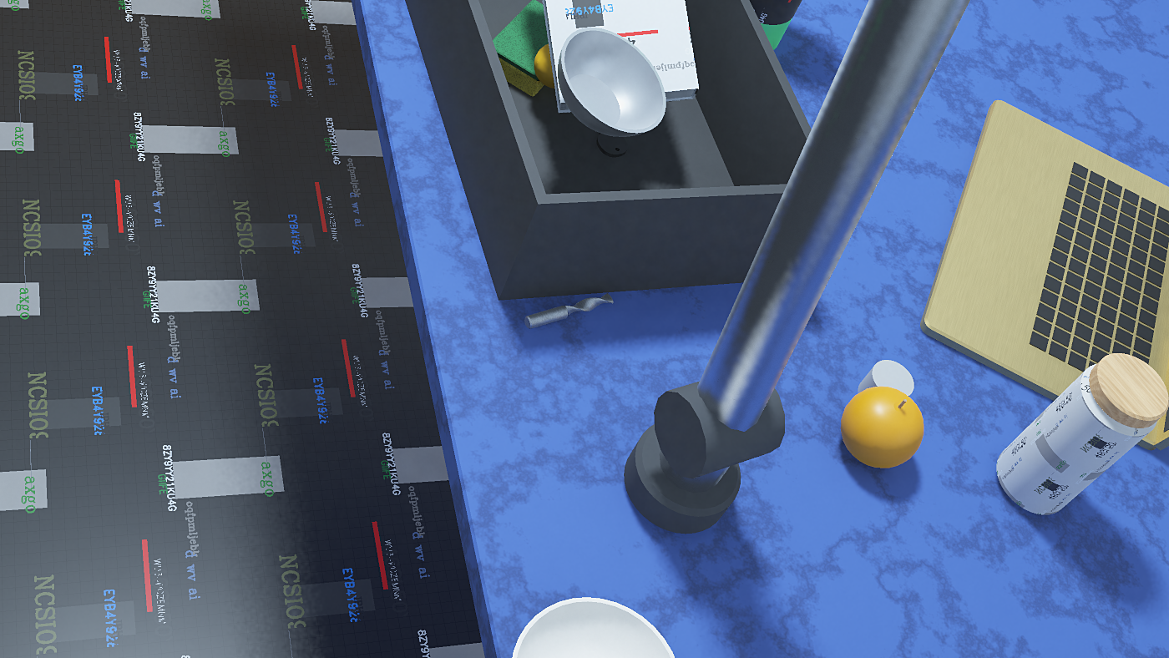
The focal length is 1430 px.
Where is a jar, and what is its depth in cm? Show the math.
Location: (1082, 433)
Endpoints: (1008, 496), (1153, 369)
Span in the image = sqrt((1153 - 1008)^2 + (496 - 369)^2) = 193 px
Actual span ≈ 15.5 cm
Depth = focal length * actual span / span in the image = 1430 * 15.5 / 193 = 114.8 cm
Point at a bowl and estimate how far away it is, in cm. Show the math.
Location: (609, 83)
Endpoints: (565, 41), (652, 128)
Span in the image = sqrt((652 - 565)^2 + (128 - 41)^2) = 123 px
Actual span ≈ 9.9 cm
Depth = focal length * actual span / span in the image = 1430 * 9.9 / 123 = 115.1 cm
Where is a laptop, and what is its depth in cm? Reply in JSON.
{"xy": [1054, 260], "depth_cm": 133.3}
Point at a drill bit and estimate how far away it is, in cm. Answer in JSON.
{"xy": [564, 311], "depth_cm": 113.3}
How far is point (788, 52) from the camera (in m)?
1.417
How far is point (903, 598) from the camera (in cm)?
108.2
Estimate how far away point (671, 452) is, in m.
1.005
